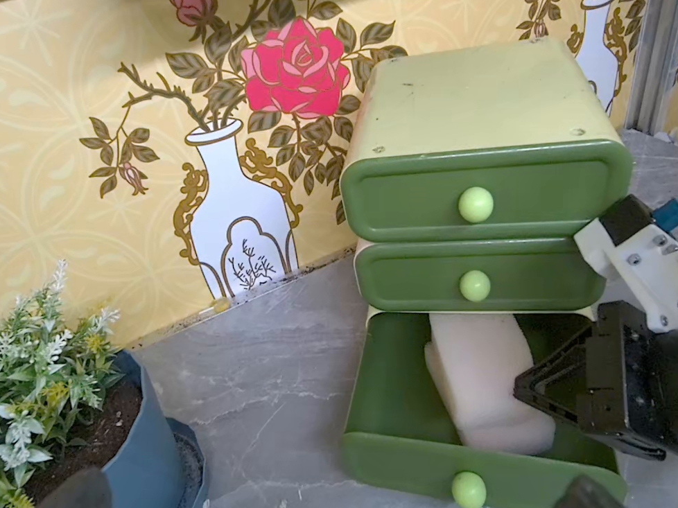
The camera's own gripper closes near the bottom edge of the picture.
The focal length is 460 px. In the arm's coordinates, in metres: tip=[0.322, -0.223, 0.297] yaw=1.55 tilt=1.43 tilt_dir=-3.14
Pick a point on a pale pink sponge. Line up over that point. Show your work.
Pale pink sponge: pixel (482, 380)
Where the gripper would land: below the image
Error right in the image ≈ 0.088 m
Error up in the image ≈ 0.185 m
Image right, in the arm's axes = (cos(yaw), sin(yaw)) = (cos(1.55), sin(1.55)) = (0.021, 1.000)
Image up, in the arm's axes = (-sin(yaw), cos(yaw)) = (-1.000, 0.021)
Move = error right · image right + error up · image up = 0.088 · (0.021, 1.000) + 0.185 · (-1.000, 0.021) = (-0.183, 0.092) m
Goal = tip + move = (0.322, -0.223) + (-0.183, 0.092) = (0.139, -0.131) m
Length of the move = √((-0.183)² + 0.092²) = 0.205 m
Already lined up (within 0.02 m)? 0.205 ≥ 0.02, so no
